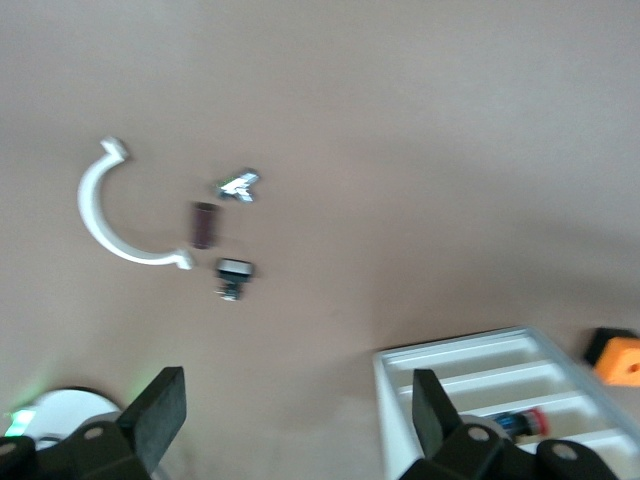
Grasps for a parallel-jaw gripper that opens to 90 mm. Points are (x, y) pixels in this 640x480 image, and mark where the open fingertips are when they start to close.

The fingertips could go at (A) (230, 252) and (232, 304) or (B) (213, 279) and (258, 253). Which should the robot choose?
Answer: A

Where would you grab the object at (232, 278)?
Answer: [[212, 267], [256, 277]]

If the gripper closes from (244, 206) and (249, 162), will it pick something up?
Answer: Yes

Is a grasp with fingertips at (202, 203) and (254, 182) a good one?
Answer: No

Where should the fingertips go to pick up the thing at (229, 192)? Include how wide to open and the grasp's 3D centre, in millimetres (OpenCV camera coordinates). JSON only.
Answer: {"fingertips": [[237, 164], [238, 206]], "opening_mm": 59, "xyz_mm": [-118, -81, 538]}

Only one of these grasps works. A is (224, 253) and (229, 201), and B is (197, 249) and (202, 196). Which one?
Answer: B

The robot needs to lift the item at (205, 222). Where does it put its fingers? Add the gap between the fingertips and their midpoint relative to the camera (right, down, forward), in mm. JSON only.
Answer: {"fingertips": [[189, 222], [222, 226]], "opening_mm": 46, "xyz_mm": [-167, -28, 555]}

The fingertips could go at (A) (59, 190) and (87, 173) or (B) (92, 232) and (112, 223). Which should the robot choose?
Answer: B

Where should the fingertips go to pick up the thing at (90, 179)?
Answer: [[80, 212], [106, 195]]

